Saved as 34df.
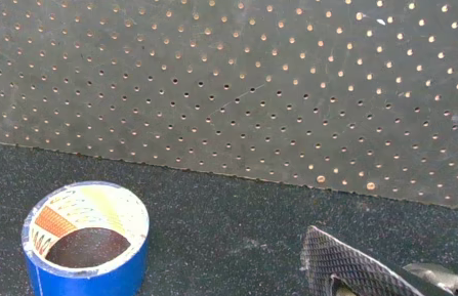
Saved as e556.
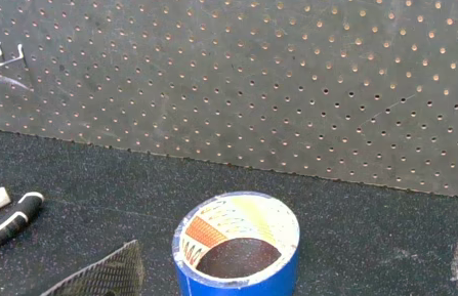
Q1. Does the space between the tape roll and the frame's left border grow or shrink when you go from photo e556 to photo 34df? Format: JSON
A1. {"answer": "shrink"}

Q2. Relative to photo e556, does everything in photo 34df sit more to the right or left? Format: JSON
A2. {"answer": "left"}

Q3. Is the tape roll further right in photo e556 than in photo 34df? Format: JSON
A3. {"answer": "yes"}

